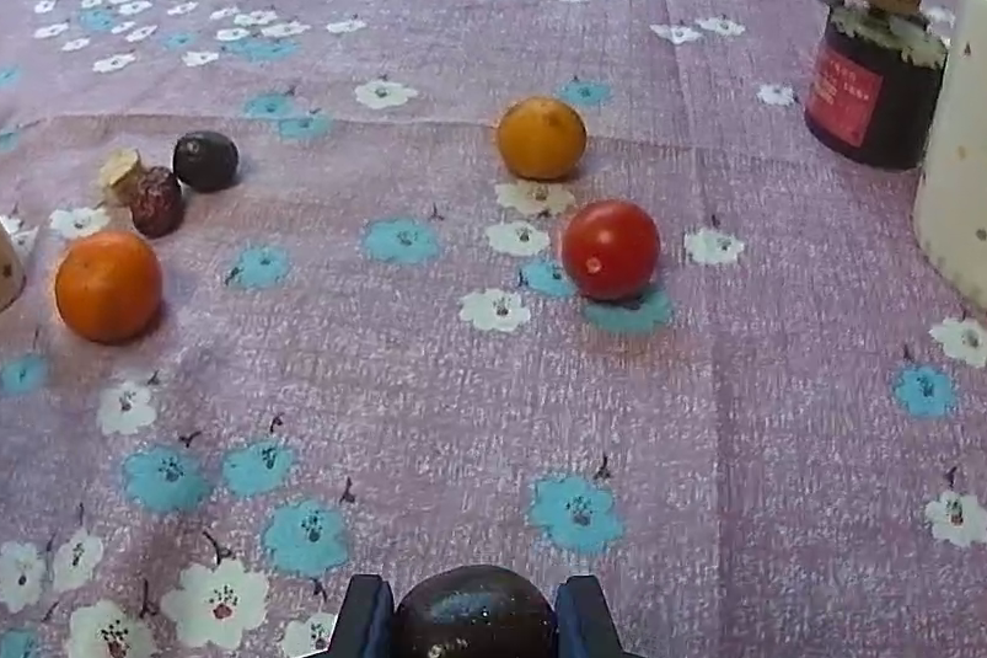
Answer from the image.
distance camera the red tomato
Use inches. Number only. 8.2
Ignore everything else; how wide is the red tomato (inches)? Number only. 1.1
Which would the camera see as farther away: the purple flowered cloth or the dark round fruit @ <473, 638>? purple flowered cloth
